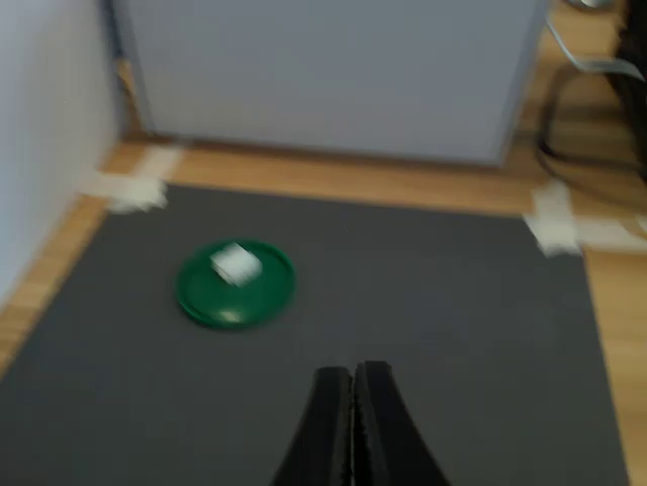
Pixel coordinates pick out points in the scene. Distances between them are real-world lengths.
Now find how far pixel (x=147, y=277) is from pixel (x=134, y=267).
1.6 cm or so.
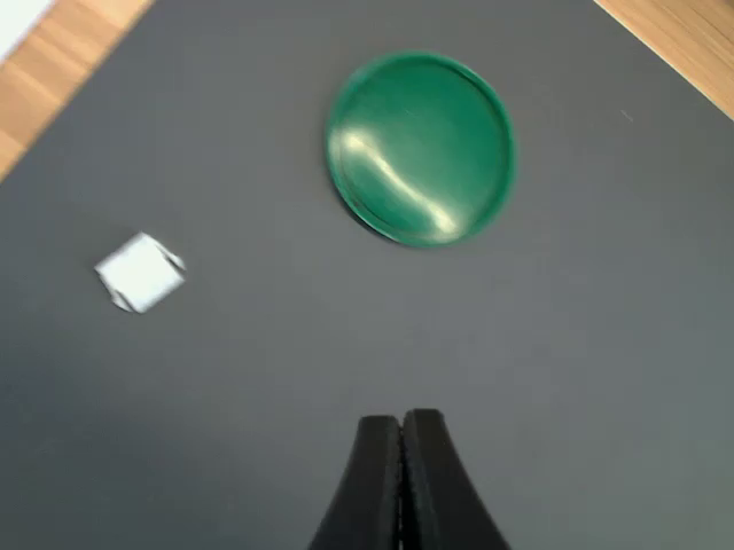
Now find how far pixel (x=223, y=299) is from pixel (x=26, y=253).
8.2 cm or so.
